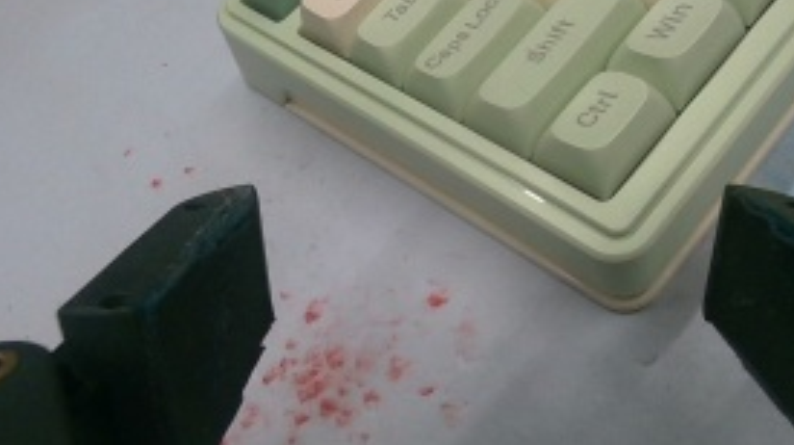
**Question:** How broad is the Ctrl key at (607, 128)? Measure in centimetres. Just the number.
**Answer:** 2.2

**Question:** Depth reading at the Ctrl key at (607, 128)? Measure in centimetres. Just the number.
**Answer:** 11.2

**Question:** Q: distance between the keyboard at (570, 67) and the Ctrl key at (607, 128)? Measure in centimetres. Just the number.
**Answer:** 1.8

